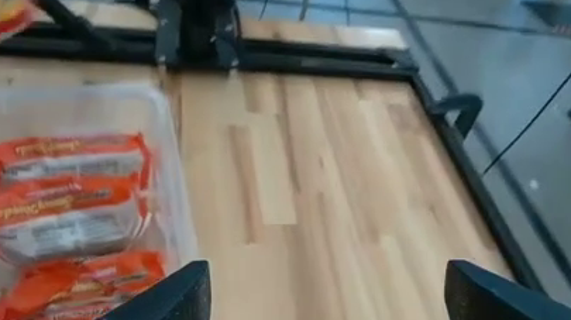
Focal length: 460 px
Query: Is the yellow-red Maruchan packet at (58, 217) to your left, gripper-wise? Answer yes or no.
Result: Yes
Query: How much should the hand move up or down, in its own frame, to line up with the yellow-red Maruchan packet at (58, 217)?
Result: Shift 9.0 cm down.
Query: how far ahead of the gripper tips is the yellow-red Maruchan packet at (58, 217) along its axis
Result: That'd be 25.0 cm.
